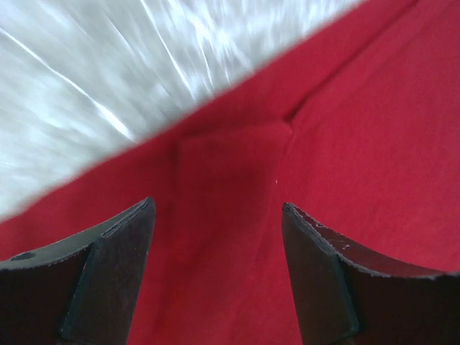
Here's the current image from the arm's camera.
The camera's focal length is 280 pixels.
1. Are my fingertips within 3 inches of the red cloth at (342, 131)? Write 1 for yes and 0 for no.
0
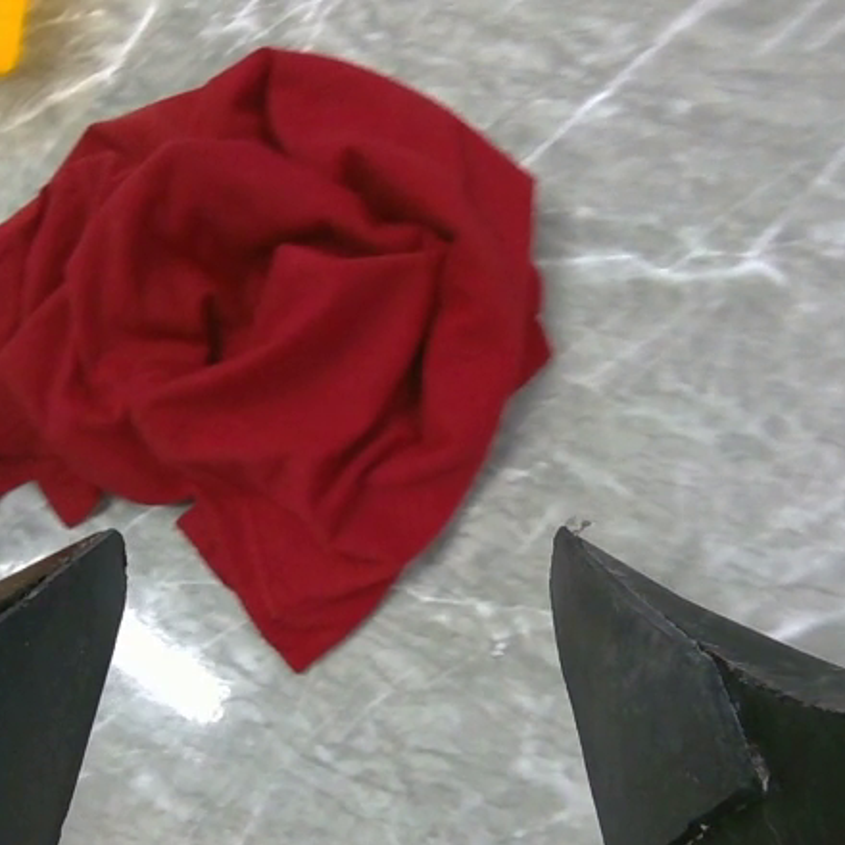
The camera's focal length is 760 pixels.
2. Are my fingertips within 20 inches of the cloth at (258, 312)? Write 1 for yes and 0 for no.
1
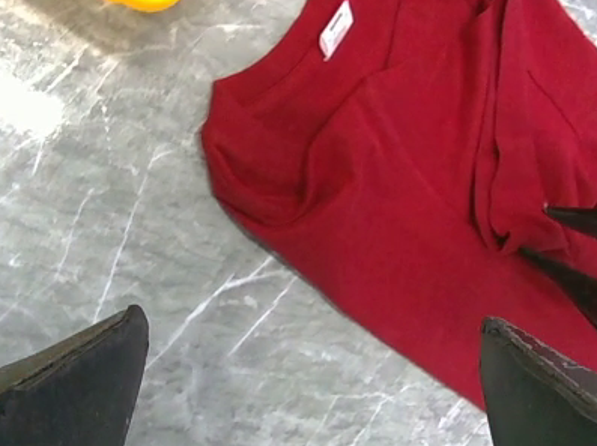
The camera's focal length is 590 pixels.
3. Are my fingertips within 3.5 inches of the red cloth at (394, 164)? Write 1 for yes and 0 for no.
0
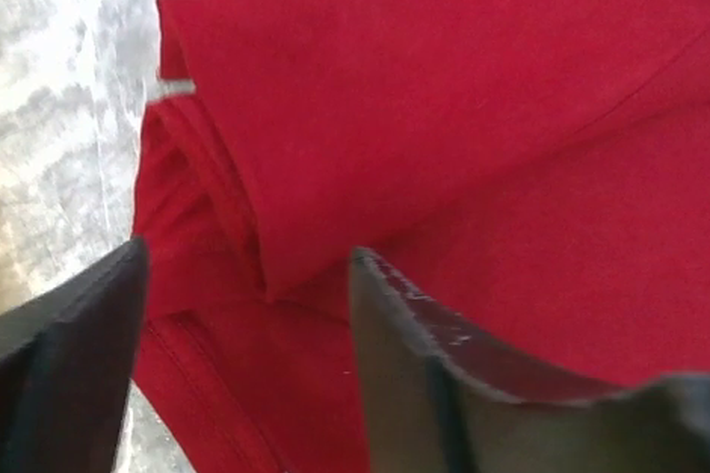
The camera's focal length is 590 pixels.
4. Are my fingertips within 2 inches of the red cloth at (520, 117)? Write 1 for yes and 0 for no.
0
